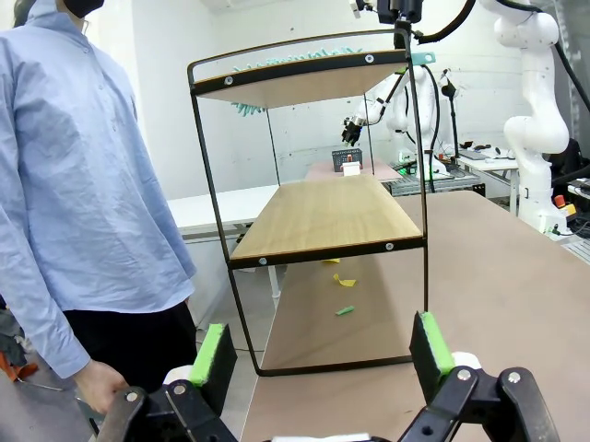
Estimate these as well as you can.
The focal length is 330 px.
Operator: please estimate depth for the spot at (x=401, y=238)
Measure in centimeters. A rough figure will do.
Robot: ~32 cm
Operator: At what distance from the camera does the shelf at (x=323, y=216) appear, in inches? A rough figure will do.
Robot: ~17 in
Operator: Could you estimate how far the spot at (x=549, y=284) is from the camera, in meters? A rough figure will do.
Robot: ~0.44 m
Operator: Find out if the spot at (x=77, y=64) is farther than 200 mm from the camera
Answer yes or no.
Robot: yes
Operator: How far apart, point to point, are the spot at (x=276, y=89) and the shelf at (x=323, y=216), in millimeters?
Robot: ~170 mm
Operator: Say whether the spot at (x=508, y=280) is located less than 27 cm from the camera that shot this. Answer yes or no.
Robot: no
